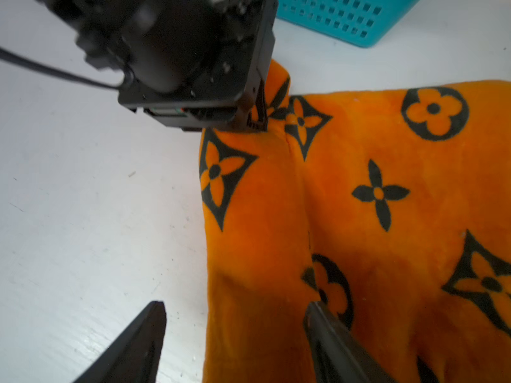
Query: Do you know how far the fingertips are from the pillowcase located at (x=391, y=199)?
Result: Distance is 17.4 centimeters.
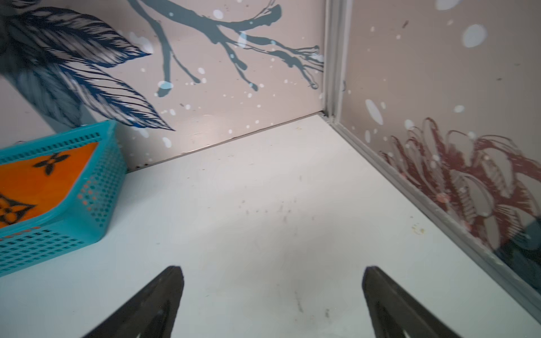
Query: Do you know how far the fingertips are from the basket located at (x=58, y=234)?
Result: Distance is 37.5 centimeters.
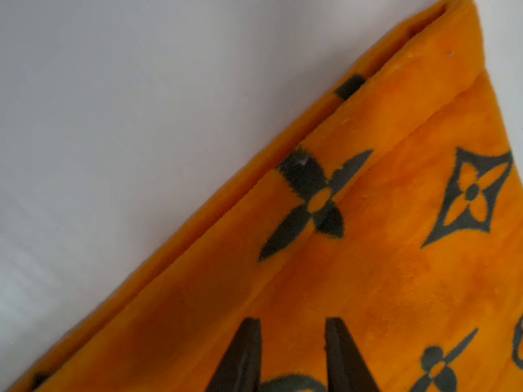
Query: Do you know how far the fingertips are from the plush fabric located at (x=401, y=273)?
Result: Distance is 6.7 centimeters.
